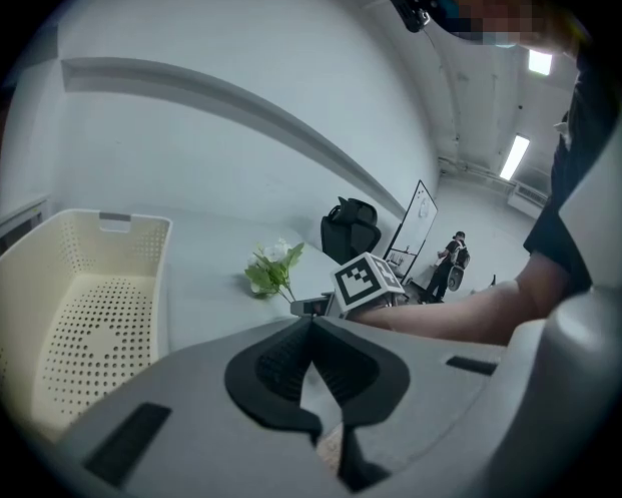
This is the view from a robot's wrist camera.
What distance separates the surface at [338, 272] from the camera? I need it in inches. 8.5in
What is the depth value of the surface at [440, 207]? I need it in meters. 3.129m
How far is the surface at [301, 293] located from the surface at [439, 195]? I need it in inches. 181.1in
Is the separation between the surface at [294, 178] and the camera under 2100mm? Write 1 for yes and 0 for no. 1
